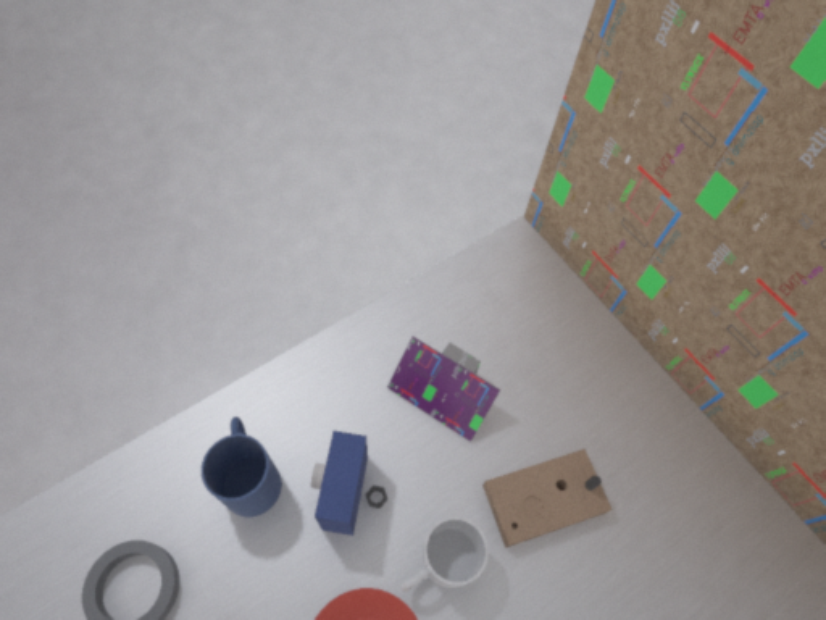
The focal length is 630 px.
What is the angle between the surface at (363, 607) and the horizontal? Roughly 23°
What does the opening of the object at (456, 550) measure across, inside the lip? Roughly 6.9 centimetres
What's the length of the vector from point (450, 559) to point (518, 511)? Roughly 10.5 centimetres
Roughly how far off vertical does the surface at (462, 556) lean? Roughly 90°
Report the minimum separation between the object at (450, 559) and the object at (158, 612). Roughly 27.0 centimetres
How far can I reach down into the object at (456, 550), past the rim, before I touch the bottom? Roughly 6.4 centimetres
